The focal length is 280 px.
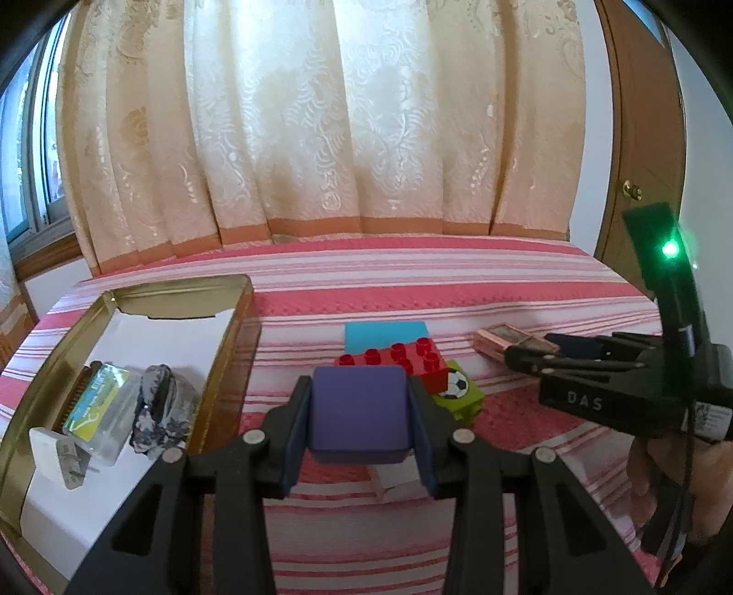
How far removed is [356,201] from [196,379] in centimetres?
36.1

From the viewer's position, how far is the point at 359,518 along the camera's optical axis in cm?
12.0

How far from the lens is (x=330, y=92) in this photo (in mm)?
308

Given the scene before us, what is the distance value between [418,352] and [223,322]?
0.186 meters

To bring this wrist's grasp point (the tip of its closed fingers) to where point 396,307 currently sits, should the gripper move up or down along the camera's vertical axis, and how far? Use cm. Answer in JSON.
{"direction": "up", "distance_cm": 4.0}

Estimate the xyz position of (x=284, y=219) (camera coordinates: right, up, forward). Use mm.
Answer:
(-126, 158, 443)

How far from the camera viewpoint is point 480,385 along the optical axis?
0.198 m

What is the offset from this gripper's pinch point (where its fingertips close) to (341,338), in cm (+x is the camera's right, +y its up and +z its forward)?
(-1.6, 1.2, 11.7)

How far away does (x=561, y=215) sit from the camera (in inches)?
19.39

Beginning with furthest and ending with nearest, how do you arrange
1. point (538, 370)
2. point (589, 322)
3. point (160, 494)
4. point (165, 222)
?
point (165, 222), point (589, 322), point (538, 370), point (160, 494)

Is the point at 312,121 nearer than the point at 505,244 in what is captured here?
Yes

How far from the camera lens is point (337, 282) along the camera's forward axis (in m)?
0.336

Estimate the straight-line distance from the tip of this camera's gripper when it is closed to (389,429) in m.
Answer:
0.037

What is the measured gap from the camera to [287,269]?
36.6 cm

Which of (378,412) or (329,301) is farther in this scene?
(329,301)

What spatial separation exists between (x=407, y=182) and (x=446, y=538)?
1.528 ft

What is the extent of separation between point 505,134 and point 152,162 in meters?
0.613

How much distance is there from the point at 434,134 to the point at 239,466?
481mm

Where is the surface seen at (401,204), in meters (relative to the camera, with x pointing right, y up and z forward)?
(0.073, 0.187, 0.452)

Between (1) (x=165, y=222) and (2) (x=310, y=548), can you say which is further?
(1) (x=165, y=222)

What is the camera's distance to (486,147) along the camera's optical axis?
0.396 m

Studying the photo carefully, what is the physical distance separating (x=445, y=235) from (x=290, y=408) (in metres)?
0.467

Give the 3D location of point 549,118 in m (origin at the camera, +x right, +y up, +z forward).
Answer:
(0.369, 0.376, 0.346)

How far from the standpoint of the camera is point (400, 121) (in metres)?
0.359

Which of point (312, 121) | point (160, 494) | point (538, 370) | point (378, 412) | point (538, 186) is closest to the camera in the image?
point (160, 494)

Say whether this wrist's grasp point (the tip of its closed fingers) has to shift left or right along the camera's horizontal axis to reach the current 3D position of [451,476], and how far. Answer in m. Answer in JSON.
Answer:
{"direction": "right", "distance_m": 0.026}

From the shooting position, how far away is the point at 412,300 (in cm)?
30.1
